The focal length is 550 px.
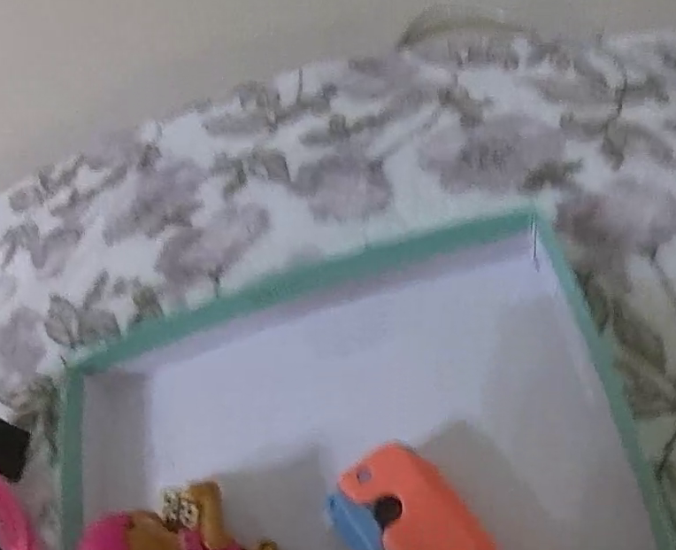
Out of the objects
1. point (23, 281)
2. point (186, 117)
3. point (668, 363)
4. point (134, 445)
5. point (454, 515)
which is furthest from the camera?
point (186, 117)

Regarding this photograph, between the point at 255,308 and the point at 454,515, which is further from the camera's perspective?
the point at 255,308

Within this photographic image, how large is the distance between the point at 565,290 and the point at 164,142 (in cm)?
31.0

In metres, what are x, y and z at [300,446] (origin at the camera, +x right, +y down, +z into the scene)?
(-0.016, 0.070, 0.218)

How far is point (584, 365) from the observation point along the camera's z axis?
20.1cm

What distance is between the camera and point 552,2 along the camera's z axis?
35.9cm

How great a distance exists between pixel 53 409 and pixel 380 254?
0.20 meters

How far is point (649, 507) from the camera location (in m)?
0.15

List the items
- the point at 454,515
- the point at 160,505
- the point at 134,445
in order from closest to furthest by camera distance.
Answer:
the point at 454,515
the point at 160,505
the point at 134,445

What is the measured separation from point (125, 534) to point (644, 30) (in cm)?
46.8

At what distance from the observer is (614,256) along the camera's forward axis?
0.23m

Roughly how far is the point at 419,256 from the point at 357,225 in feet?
0.18

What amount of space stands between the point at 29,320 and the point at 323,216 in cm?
21.3

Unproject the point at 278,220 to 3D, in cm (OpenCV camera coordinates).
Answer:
(-3.3, -3.1, 30.0)

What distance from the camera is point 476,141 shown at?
29.7 centimetres

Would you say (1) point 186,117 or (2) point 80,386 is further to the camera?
(1) point 186,117

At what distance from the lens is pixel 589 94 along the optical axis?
303mm

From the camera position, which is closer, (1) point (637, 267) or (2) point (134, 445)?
(1) point (637, 267)

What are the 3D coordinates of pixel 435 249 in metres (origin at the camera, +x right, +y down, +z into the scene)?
(0.041, -0.012, 0.233)

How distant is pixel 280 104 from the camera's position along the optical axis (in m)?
0.37

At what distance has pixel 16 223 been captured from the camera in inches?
16.35

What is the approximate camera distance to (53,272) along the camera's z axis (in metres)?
0.35

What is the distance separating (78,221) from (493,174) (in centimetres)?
28.7
